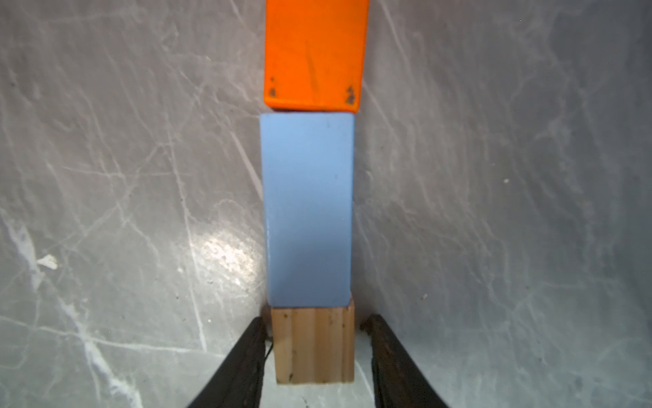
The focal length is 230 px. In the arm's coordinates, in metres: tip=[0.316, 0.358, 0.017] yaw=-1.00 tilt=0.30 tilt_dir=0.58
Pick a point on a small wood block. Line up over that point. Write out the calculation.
Small wood block: pixel (314, 346)
Where the gripper would land: (320, 329)
Offset right in the picture ≈ -0.001 m
Offset up in the picture ≈ 0.003 m
Picture right, in the arm's axes = (cos(yaw), sin(yaw)) = (cos(-1.00), sin(-1.00)) = (0.540, -0.841)
Picture up, in the arm's axes = (-sin(yaw), cos(yaw)) = (0.841, 0.540)
Move = offset right × picture right + offset up × picture up = -0.001 × (0.540, -0.841) + 0.003 × (0.841, 0.540) = (0.002, 0.002) m
Target = tip + move = (0.316, 0.358) + (0.002, 0.002) = (0.318, 0.360) m
Length of the move = √(0.002² + 0.002²) = 0.003 m
Already lined up (within 0.02 m)? 0.003 < 0.02, so yes
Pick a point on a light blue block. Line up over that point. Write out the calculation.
Light blue block: pixel (308, 211)
Where the gripper would land: (320, 329)
Offset right in the picture ≈ -0.004 m
Offset up in the picture ≈ 0.050 m
Picture right, in the arm's axes = (cos(yaw), sin(yaw)) = (cos(-1.00), sin(-1.00)) = (0.540, -0.841)
Picture up, in the arm's axes = (-sin(yaw), cos(yaw)) = (0.841, 0.540)
Move = offset right × picture right + offset up × picture up = -0.004 × (0.540, -0.841) + 0.050 × (0.841, 0.540) = (0.040, 0.030) m
Target = tip + move = (0.316, 0.358) + (0.040, 0.030) = (0.356, 0.388) m
Length of the move = √(0.040² + 0.030²) = 0.050 m
Already lined up (within 0.02 m)? 0.050 ≥ 0.02, so no
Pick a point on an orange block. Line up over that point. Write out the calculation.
Orange block: pixel (314, 53)
Where the gripper would land: (320, 329)
Offset right in the picture ≈ -0.002 m
Offset up in the picture ≈ 0.093 m
Picture right, in the arm's axes = (cos(yaw), sin(yaw)) = (cos(-1.00), sin(-1.00)) = (0.540, -0.841)
Picture up, in the arm's axes = (-sin(yaw), cos(yaw)) = (0.841, 0.540)
Move = offset right × picture right + offset up × picture up = -0.002 × (0.540, -0.841) + 0.093 × (0.841, 0.540) = (0.077, 0.052) m
Target = tip + move = (0.316, 0.358) + (0.077, 0.052) = (0.393, 0.410) m
Length of the move = √(0.077² + 0.052²) = 0.093 m
Already lined up (within 0.02 m)? 0.093 ≥ 0.02, so no
